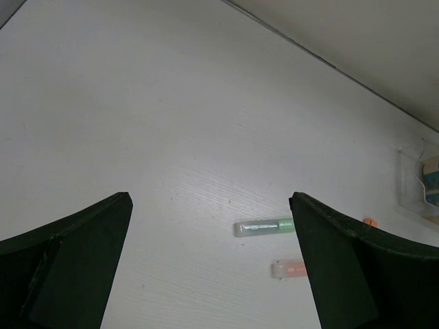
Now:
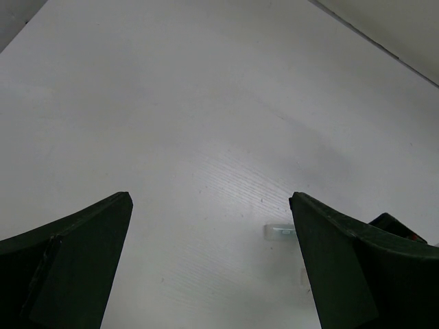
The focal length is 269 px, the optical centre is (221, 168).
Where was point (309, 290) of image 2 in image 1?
[280, 279]
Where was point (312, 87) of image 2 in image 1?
[264, 96]
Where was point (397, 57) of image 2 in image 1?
[334, 67]
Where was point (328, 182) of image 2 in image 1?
[287, 179]
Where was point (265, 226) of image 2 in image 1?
[235, 224]
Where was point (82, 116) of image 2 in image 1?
[49, 136]
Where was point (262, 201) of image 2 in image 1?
[230, 202]
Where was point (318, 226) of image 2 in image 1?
on the gripper
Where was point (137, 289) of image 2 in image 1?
[118, 298]
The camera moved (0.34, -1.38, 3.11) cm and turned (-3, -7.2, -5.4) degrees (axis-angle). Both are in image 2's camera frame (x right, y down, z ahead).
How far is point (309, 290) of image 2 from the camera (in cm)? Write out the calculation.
Match in image 1: (280, 279)
Lens distortion: small
With the camera's turn undone = (280, 279) rotated by (3, 7.2, 5.4) degrees = (305, 273)
Parallax in y = 273 - 290 = -17 px
Pixels from centre = 273 - 168 = 105 px
Depth = (focal length · move down - pixels from centre · move ahead) / parallax = (269 · (-1.38) - 105 · 3.11) / (-17) = (-371.22 - 326.55) / (-17) = -697.77 / (-17) = 41.0 cm
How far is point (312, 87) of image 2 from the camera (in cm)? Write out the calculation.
Match in image 1: (264, 96)
Lens distortion: small
With the camera's turn undone = (264, 96) rotated by (3, 7.2, 5.4) degrees = (308, 84)
Parallax in x = 308 - 312 = -4 px, too small to triangulate
Depth by eye ≈ 48.7 cm
